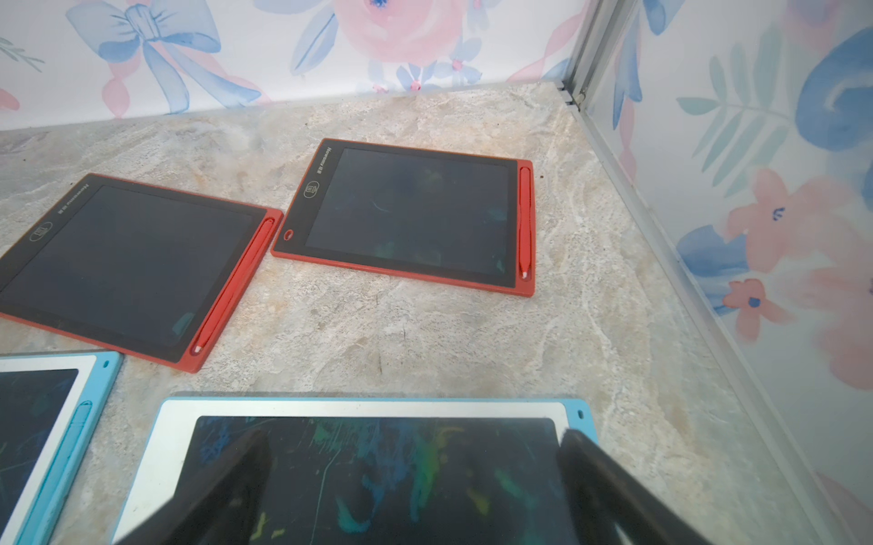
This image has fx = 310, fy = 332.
<question>For a straight-on approach to the white tablet at (389, 470), what lateral and vertical repositioning does the gripper need first?
A) left by 2.1 cm and down by 10.3 cm
B) left by 2.1 cm and up by 10.3 cm
C) right by 2.1 cm and up by 10.3 cm
D) right by 2.1 cm and down by 10.3 cm</question>
<answer>A) left by 2.1 cm and down by 10.3 cm</answer>
<question>Forward distance along the approach axis, fingertips to the white tablet at (389, 470)?
A) 1.9 cm
B) 3.3 cm
C) 1.1 cm
D) 5.8 cm</question>
<answer>D) 5.8 cm</answer>
